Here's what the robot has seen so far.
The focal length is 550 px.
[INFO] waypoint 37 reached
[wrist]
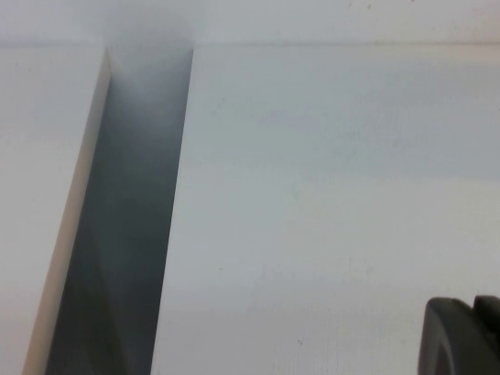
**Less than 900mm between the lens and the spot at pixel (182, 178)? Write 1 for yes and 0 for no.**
1

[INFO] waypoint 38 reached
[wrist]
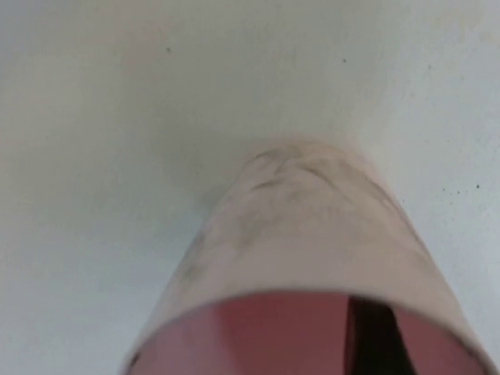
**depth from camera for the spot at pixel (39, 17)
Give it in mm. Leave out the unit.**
160

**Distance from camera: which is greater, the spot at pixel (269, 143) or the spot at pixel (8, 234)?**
spot at pixel (8, 234)

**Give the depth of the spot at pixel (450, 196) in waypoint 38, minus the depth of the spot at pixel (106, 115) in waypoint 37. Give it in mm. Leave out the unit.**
-392

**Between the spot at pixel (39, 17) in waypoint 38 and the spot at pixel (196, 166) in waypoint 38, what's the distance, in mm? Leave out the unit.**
63

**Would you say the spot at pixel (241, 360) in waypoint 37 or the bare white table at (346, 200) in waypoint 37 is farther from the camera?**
bare white table at (346, 200) in waypoint 37

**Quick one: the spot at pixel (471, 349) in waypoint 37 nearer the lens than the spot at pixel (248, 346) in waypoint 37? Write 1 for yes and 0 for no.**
1

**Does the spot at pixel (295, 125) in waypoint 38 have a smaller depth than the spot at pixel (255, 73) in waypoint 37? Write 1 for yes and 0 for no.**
1

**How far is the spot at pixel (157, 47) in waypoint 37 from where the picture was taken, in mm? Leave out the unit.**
529

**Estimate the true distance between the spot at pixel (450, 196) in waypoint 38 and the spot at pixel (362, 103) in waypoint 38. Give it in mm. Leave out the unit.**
43

